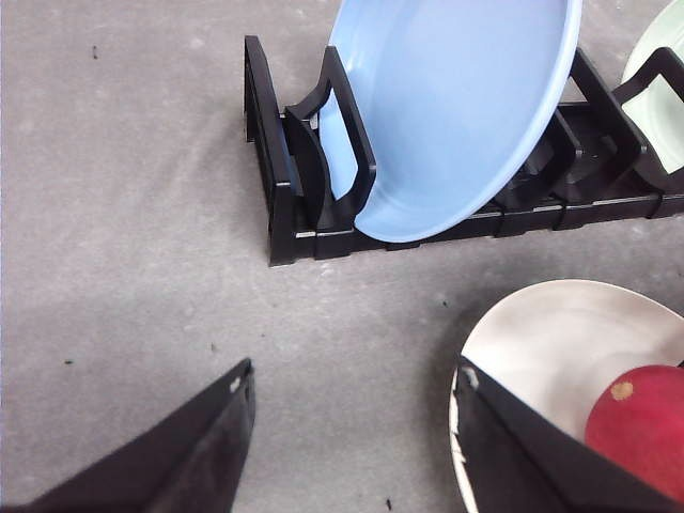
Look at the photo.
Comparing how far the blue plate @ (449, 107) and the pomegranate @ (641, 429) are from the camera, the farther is the blue plate.
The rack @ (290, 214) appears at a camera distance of 27.1 cm.
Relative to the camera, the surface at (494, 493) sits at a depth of 9.4 cm.
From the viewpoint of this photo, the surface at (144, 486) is 7.2 cm away.
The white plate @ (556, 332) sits 31.6 cm from the camera.
